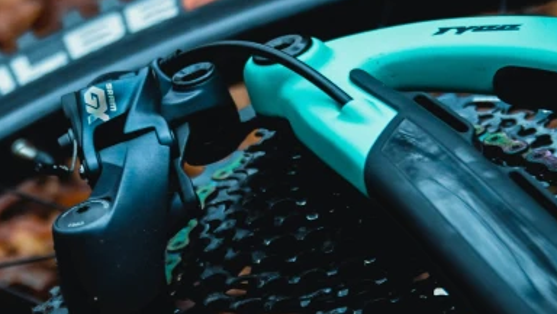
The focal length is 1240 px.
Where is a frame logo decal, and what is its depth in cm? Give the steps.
Pixel: (477, 28)
Edges: (434, 34), (521, 26)
Span in pixels = sqrt((521 - 434)^2 + (34 - 26)^2) = 87 px
Real span: about 2.8 cm
Distance from the camera = focal length * real span / span in pixels = 1240 * 2.8 / 87 = 39.9 cm
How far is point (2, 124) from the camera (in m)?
0.457
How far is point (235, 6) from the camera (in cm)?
46.9
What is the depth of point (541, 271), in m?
0.313
